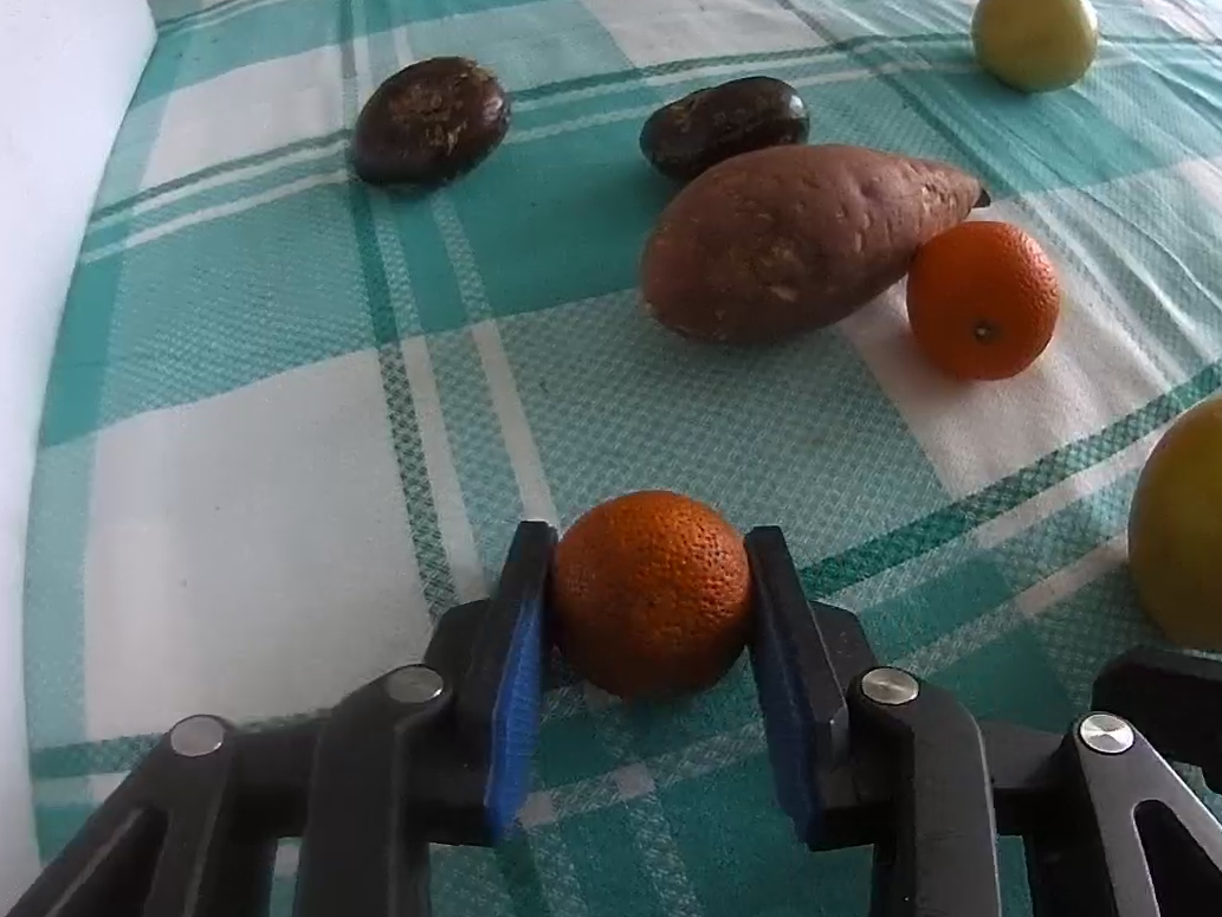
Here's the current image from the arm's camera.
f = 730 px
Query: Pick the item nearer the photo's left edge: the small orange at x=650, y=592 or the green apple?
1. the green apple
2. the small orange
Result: 2
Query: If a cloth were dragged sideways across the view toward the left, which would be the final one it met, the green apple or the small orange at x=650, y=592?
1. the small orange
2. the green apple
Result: 1
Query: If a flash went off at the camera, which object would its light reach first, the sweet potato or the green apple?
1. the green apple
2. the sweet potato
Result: 2
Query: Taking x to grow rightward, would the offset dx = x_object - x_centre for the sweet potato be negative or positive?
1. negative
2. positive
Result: 2
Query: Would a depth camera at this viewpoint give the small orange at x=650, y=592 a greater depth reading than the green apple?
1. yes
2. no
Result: 2
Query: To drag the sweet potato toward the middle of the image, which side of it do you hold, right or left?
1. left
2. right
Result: 1
